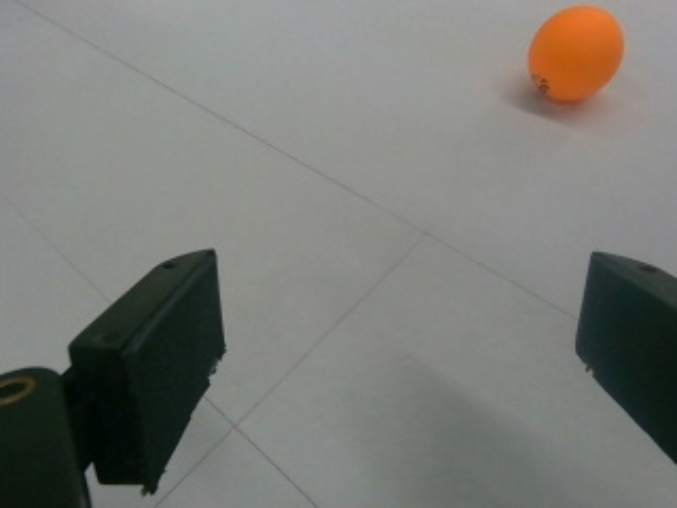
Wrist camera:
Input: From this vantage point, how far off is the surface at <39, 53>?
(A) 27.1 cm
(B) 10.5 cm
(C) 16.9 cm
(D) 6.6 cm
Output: A
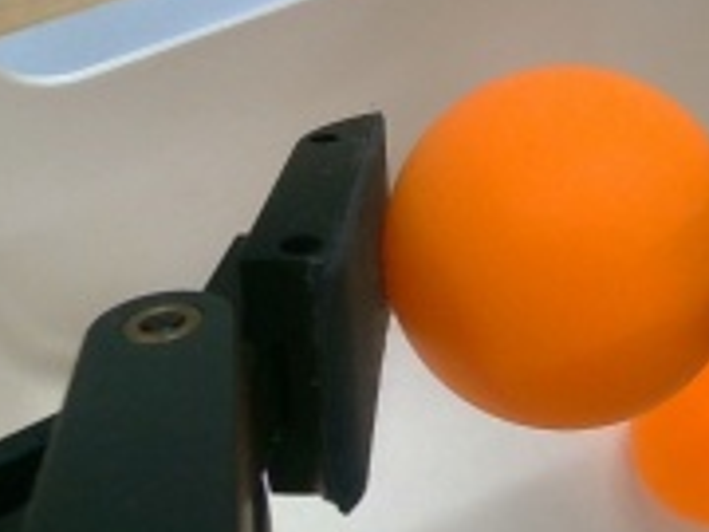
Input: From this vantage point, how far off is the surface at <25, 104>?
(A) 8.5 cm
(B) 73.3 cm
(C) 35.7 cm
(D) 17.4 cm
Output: D
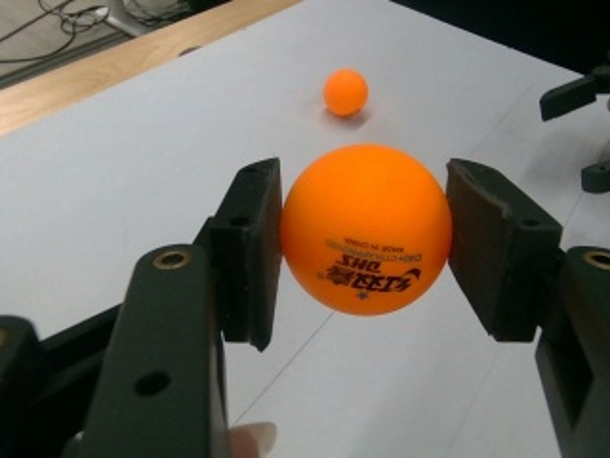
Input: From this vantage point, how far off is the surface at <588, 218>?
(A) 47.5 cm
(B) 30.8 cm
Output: B
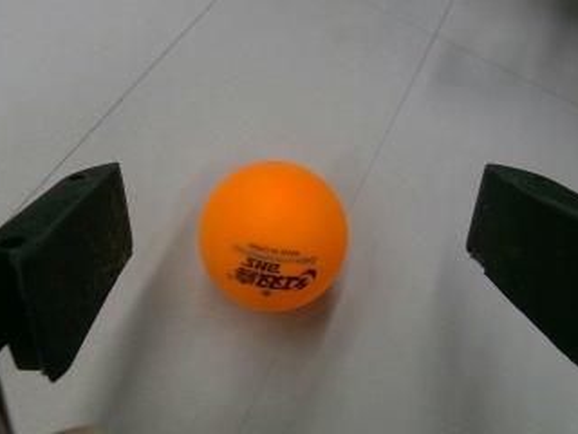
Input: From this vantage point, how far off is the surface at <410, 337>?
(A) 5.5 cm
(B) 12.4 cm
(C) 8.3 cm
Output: B
